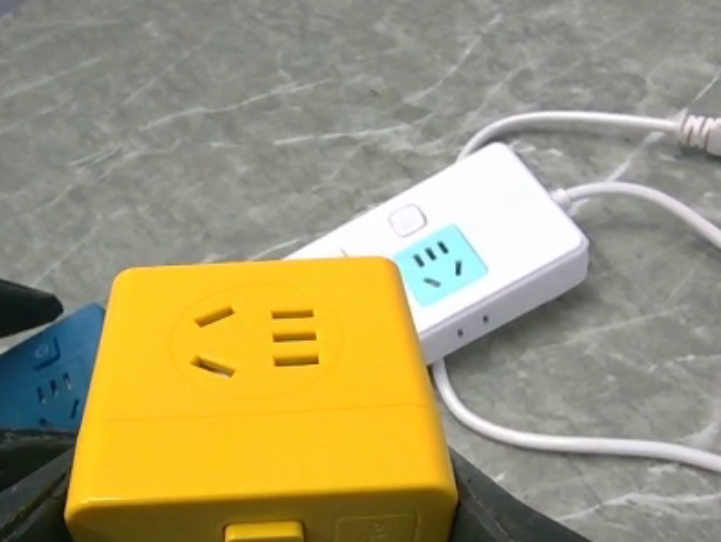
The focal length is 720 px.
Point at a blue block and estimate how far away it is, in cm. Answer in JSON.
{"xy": [37, 378], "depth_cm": 29.9}
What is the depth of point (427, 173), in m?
0.40
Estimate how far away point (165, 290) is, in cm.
13.8
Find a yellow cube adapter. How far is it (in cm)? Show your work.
Location: (262, 509)
Opposite edges: (71, 477), (448, 456)
Size in the image = √((448 - 71)² + (477 - 456)²) = 378 px
True size ≈ 5.7 cm
Distance from the camera = focal length · true size / size in the image = 720 · 5.7 / 378 = 10.9 cm
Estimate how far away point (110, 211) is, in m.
0.46
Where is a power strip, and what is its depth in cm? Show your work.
Location: (485, 248)
Opposite edges: (405, 190), (485, 334)
Size in the image = √((485 - 405)² + (334 - 190)²) = 165 px
True size ≈ 8.2 cm
Distance from the camera = focal length · true size / size in the image = 720 · 8.2 / 165 = 35.8 cm
